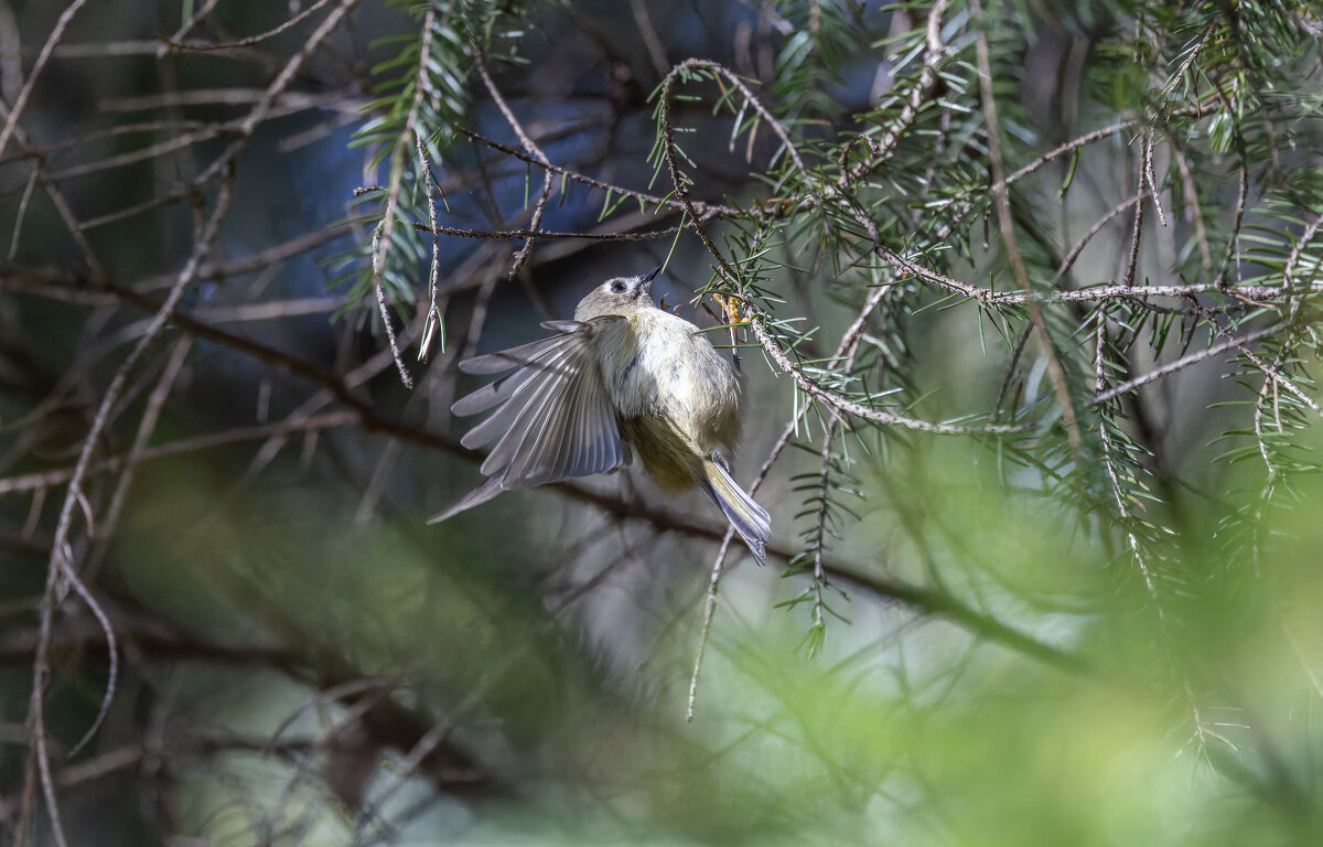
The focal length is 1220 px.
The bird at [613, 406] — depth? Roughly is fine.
I'd say 39 centimetres.
